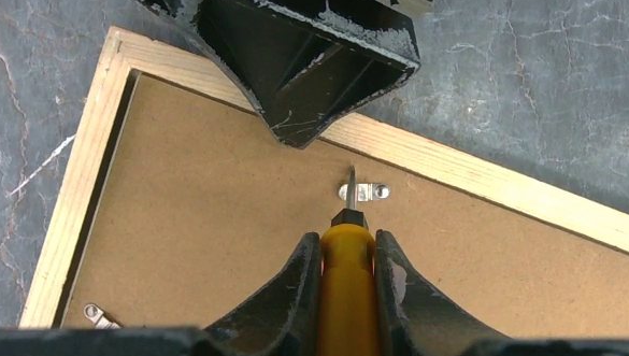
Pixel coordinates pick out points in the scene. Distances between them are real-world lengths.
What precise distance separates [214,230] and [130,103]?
0.069 meters

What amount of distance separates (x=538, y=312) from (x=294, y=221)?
0.409 feet

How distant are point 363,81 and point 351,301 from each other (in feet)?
0.256

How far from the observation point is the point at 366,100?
0.497ft

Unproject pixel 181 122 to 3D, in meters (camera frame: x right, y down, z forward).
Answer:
(-0.060, -0.025, 0.218)

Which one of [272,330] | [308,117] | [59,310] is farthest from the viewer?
[59,310]

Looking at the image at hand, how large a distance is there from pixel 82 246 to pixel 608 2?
0.873 ft

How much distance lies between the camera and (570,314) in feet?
0.692

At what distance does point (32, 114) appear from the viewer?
0.239m

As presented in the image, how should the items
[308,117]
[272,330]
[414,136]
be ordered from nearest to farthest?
[272,330]
[308,117]
[414,136]

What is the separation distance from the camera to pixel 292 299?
3.59 inches

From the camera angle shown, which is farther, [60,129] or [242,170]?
[60,129]

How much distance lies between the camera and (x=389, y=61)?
127 mm

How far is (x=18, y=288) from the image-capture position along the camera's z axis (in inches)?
9.77

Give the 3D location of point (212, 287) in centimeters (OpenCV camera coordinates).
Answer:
(-4.8, 5.2, 22.3)

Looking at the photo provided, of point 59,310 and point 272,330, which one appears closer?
point 272,330

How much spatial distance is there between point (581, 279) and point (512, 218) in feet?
0.145

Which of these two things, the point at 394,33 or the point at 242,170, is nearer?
the point at 394,33

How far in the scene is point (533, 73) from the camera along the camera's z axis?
8.05 inches

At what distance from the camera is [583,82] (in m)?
0.202

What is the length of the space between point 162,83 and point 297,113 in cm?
8.0

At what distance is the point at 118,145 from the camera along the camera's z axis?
223mm

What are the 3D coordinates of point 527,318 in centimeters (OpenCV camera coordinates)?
(10.2, 6.8, 21.4)
